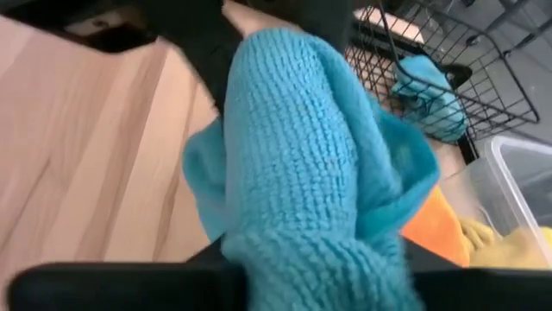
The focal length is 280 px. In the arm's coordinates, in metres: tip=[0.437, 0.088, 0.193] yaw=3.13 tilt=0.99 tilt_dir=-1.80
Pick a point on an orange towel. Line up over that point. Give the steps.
Orange towel: pixel (432, 229)
Spot straight below the gripper: (305, 203)
Gap right in the image ≈ 0.153 m
Gap up in the image ≈ 0.035 m, after correcting for the viewing angle (in raw pixels, the point is below the landing spot)
Image right, in the arm's axes = (cos(yaw), sin(yaw)) = (cos(3.13), sin(3.13)) = (-1.000, 0.012)
Image up, in the arm's axes = (-sin(yaw), cos(yaw)) = (-0.012, -1.000)
Move = gap right × image right + gap up × image up = 0.153 × (-1.000, 0.012) + 0.035 × (-0.012, -1.000) = (-0.153, -0.033) m
New position = tip + move = (0.437, 0.088) + (-0.153, -0.033) = (0.284, 0.055) m
Distance to move = √((-0.153)² + (-0.033)²) = 0.157 m
Lined up before the move (within 0.02 m)? 0.157 ≥ 0.02, so no
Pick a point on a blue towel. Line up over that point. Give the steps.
Blue towel: pixel (319, 180)
Spot straight below the gripper: (305, 203)
Gap right in the image ≈ -0.015 m, after correcting for the viewing angle (in raw pixels, the point is right of the landing spot)
Gap up in the image ≈ -0.014 m, after correcting for the viewing angle (in raw pixels, the point is above the landing spot)
Image right, in the arm's axes = (cos(yaw), sin(yaw)) = (cos(3.13), sin(3.13)) = (-1.000, 0.012)
Image up, in the arm's axes = (-sin(yaw), cos(yaw)) = (-0.012, -1.000)
Move = gap right × image right + gap up × image up = -0.015 × (-1.000, 0.012) + (-0.014) × (-0.012, -1.000) = (0.015, 0.014) m
New position = tip + move = (0.437, 0.088) + (0.015, 0.014) = (0.452, 0.102) m
Distance to move = √(0.015² + 0.014²) = 0.021 m
Lined up before the move (within 0.02 m)? 0.021 ≥ 0.02, so no
